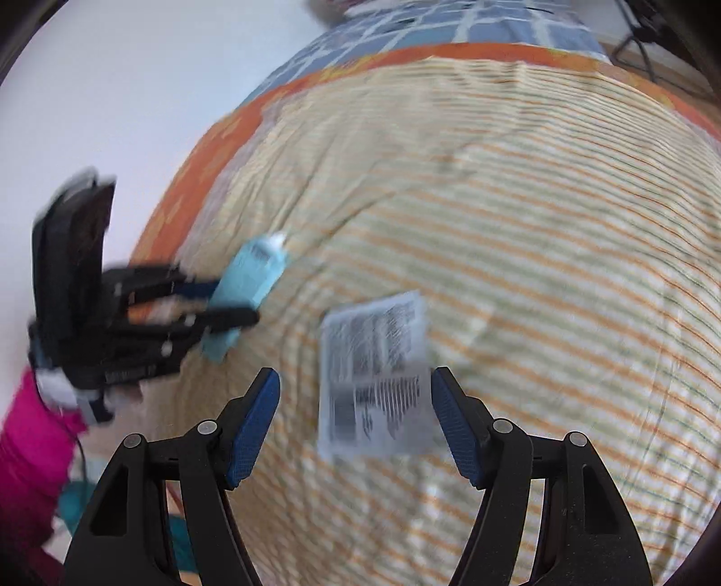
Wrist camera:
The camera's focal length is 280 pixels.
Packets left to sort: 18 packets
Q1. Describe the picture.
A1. A gripper reaches toward a printed white packet on a striped cloth, while a second black gripper at the left holds a light blue item.

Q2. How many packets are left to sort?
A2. 18 packets.

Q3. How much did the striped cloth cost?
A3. Can't tell from the photo.

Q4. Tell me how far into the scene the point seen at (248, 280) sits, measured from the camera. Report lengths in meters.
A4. Around 0.179 m.

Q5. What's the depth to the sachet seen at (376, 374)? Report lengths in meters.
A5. Close to 0.129 m.

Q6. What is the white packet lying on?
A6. The white packet is lying on a striped cloth.

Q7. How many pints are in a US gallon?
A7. There are 8 pints in a US gallon.

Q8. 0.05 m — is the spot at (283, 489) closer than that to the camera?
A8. nope

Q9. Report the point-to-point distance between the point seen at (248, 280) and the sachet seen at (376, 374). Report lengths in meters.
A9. roughly 0.109 m

